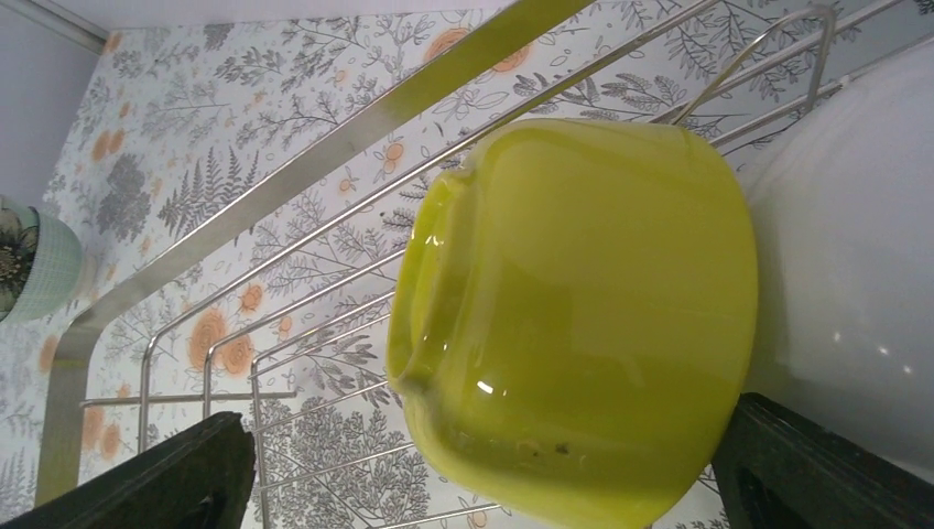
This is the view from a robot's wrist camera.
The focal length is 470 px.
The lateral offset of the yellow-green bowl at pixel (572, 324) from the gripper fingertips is 1.7 cm right.
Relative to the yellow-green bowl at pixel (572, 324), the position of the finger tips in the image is lower.
